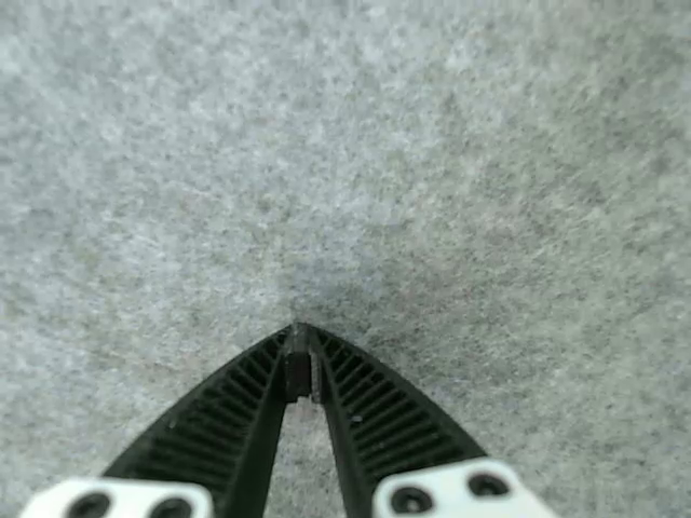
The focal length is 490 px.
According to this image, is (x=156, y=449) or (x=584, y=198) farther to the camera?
(x=584, y=198)

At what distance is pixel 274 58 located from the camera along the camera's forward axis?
0.327ft

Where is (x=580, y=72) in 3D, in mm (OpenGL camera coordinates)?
(50, 37, -102)

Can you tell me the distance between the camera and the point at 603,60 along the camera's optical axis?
0.332 feet

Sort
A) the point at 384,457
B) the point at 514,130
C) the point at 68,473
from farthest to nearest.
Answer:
the point at 68,473, the point at 514,130, the point at 384,457

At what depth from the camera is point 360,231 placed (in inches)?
4.37

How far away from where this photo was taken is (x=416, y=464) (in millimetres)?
80

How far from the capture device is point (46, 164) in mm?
105

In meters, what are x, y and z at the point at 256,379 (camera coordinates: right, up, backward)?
(-0.017, -0.027, -0.106)

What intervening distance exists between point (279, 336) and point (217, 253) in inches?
0.93

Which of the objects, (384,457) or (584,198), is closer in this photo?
(384,457)

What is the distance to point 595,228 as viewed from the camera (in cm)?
11.2

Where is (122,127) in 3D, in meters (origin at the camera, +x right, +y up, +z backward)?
(-0.044, 0.026, -0.103)

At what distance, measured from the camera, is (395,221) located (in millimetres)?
111

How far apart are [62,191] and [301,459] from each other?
86 millimetres

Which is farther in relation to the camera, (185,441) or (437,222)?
(437,222)

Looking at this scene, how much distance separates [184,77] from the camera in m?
0.10

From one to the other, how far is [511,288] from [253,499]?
72 millimetres

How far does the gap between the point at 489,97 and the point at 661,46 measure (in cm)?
3.6

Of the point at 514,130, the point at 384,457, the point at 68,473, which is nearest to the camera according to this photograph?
the point at 384,457

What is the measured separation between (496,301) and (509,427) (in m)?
0.04

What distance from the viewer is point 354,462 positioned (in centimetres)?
8.1

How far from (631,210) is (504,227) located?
0.093 ft
